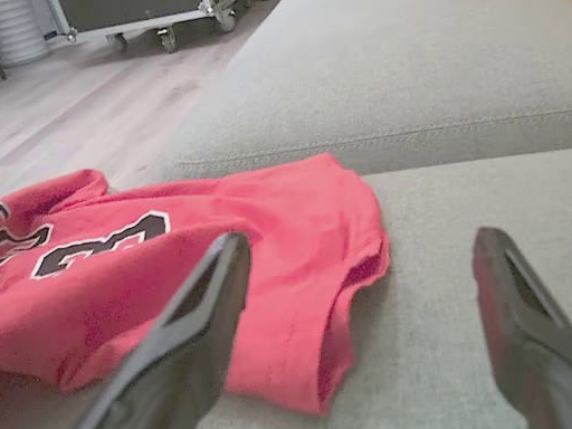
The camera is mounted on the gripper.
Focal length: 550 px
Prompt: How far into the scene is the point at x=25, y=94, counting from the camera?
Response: approx. 252 cm

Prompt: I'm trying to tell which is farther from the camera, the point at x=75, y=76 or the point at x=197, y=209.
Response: the point at x=75, y=76

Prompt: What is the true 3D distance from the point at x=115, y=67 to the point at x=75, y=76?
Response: approx. 18 cm

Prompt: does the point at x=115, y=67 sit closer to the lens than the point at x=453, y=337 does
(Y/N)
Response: N

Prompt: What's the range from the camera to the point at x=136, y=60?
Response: approx. 263 cm

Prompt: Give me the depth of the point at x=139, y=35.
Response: approx. 297 cm

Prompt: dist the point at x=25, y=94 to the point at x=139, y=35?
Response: approx. 71 cm

